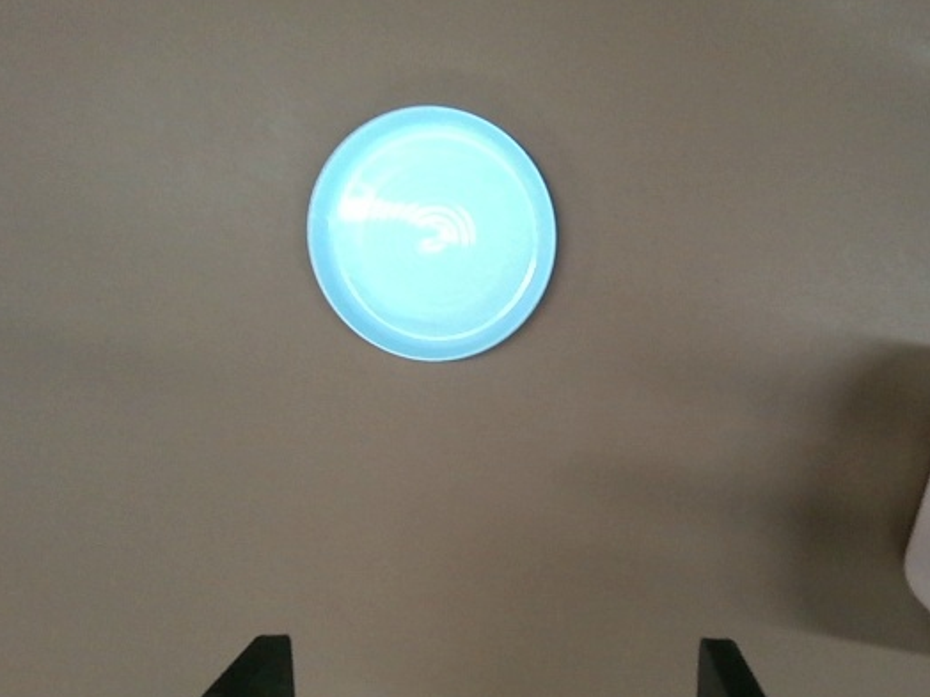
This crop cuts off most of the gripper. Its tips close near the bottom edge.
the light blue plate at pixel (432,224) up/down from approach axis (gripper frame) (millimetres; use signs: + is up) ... 177
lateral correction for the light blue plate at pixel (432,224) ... left
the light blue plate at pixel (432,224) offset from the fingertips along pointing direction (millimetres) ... 373
